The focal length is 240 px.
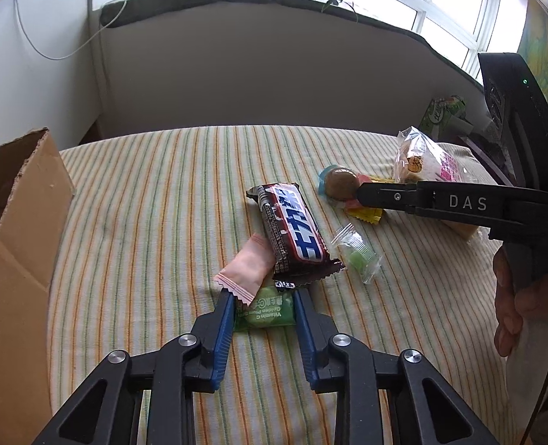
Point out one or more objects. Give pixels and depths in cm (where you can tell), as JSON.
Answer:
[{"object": "striped table", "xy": [153, 208], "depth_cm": 14.9}, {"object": "pink packet", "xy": [248, 269], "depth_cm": 12.7}, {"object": "green candy packet", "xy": [265, 312], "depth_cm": 11.4}, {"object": "open cardboard box", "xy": [9, 247]}, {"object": "clear-wrapped green sweet", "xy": [358, 253]}, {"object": "dark chocolate bar", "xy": [292, 228], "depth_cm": 13.3}]

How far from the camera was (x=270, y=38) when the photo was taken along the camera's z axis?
18.10 inches

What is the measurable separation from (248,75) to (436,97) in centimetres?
69.2

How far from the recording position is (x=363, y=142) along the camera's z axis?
0.831 feet

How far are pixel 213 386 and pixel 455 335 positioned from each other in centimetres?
16.3

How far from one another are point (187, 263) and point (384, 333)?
12.3 centimetres

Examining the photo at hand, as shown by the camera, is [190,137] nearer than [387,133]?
Yes

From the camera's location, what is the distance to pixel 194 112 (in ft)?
1.903

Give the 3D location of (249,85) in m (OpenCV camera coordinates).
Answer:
(-0.062, -0.362, 0.552)

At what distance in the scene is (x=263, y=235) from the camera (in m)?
0.150

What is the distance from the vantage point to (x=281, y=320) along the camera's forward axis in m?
0.113

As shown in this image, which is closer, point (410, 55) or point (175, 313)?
point (175, 313)

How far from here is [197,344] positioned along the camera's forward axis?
0.232ft

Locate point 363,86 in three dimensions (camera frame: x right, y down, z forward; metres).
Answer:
(0.273, -0.415, 0.606)

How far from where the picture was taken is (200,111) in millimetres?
583

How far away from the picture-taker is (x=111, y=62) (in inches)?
15.53

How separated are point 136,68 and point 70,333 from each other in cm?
61.7

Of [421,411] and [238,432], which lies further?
[238,432]
